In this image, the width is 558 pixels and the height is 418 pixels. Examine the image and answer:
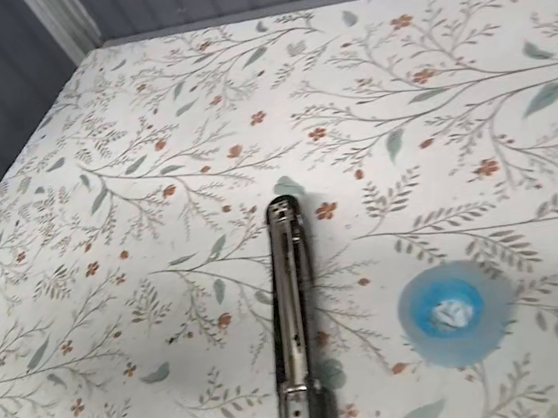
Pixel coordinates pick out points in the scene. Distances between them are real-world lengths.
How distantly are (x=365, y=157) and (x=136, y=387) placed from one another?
0.246 metres

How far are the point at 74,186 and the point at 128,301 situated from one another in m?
0.210

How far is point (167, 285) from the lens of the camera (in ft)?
1.447

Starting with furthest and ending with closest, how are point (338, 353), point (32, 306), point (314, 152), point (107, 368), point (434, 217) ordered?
point (32, 306) → point (314, 152) → point (107, 368) → point (434, 217) → point (338, 353)

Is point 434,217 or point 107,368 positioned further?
point 107,368

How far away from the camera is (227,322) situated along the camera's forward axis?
15.49 inches

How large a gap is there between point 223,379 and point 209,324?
0.046 metres

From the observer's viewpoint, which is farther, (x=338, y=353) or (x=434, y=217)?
(x=434, y=217)

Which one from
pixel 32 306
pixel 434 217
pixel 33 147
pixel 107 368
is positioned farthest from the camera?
pixel 33 147

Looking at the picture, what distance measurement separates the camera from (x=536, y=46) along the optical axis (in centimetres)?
43.1

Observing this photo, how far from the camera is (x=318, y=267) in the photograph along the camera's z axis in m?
0.391

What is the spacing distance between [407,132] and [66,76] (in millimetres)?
616

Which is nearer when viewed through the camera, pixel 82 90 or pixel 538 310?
pixel 538 310

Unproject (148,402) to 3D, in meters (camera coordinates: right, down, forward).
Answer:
(-0.100, 0.137, 0.378)

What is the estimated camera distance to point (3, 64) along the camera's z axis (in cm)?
73.4

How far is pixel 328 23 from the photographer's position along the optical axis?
0.560m

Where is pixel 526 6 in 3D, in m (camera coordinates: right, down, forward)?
(0.181, -0.143, 0.459)

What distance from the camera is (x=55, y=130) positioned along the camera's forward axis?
70.0 cm

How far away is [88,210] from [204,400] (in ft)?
0.912

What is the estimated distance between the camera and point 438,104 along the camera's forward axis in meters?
0.438

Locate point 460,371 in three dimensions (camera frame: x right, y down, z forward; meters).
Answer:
(0.096, 0.086, 0.315)

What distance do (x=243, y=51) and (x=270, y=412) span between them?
0.390 metres

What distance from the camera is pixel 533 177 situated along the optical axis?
36.9cm
